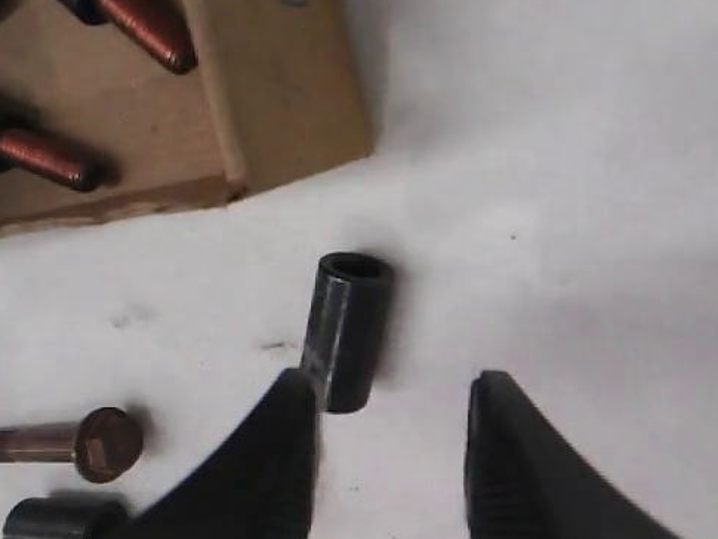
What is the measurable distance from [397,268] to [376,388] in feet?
0.103

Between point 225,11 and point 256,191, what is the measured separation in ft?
0.096

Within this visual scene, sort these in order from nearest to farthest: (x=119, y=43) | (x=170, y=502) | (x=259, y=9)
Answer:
(x=170, y=502)
(x=259, y=9)
(x=119, y=43)

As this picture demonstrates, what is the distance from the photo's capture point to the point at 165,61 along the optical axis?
0.555 feet

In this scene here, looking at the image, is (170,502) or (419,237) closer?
(170,502)

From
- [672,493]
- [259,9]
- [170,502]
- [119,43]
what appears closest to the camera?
[170,502]

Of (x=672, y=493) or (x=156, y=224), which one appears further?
(x=156, y=224)

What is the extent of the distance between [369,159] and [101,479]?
11.7 centimetres

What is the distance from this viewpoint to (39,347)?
0.743ft

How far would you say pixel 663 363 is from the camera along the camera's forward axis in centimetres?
14.9

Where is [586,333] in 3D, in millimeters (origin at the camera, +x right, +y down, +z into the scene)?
(49, 14, 154)

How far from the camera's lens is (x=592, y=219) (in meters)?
0.148

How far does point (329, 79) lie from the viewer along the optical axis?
145mm

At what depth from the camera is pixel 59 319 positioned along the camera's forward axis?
0.220 metres

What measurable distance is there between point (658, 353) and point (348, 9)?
0.099m

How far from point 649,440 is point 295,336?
0.086 meters

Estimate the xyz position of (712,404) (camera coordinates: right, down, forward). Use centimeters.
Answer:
(7.2, 2.7, 14.7)

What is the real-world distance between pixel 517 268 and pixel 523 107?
3.5 cm

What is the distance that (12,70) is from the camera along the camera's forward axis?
0.204m

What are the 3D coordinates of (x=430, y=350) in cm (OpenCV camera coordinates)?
(1.7, 1.9, 17.1)

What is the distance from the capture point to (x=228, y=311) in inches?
7.63

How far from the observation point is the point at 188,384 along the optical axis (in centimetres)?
20.5

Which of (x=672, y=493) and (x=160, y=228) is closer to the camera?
(x=672, y=493)
